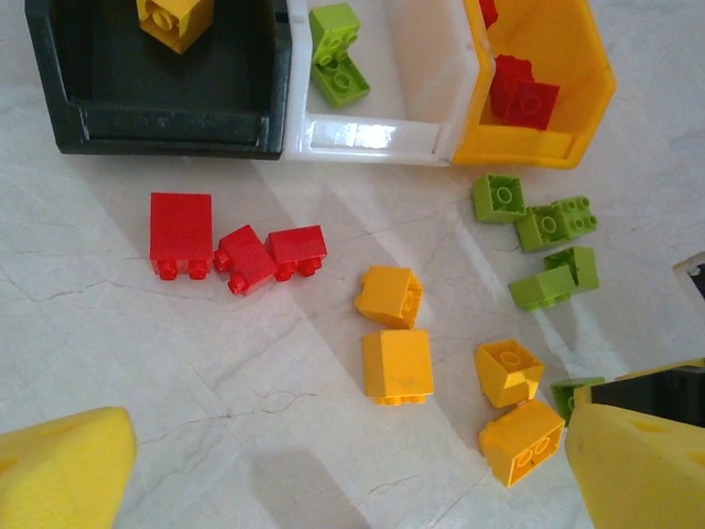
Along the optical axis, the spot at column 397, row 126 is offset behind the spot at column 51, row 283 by 4.9 cm.
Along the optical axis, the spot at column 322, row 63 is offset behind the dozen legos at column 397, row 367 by 5.7 cm.
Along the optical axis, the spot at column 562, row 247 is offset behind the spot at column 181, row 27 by 9.1 cm.
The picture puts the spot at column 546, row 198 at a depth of 36.9 cm.
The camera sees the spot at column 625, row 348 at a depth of 35.2 cm.
